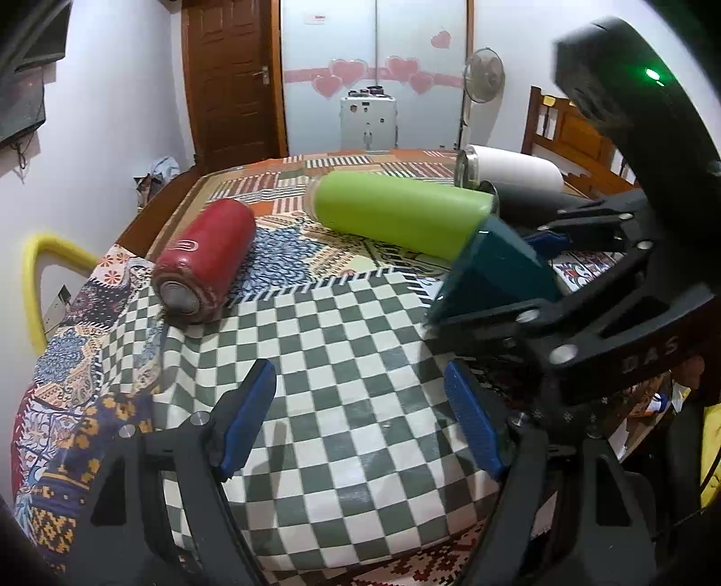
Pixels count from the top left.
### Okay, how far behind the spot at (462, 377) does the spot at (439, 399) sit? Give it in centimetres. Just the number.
4.1

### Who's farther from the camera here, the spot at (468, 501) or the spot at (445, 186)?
spot at (445, 186)

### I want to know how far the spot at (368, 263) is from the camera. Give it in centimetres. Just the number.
23.8

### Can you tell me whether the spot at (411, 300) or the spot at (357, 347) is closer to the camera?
spot at (357, 347)

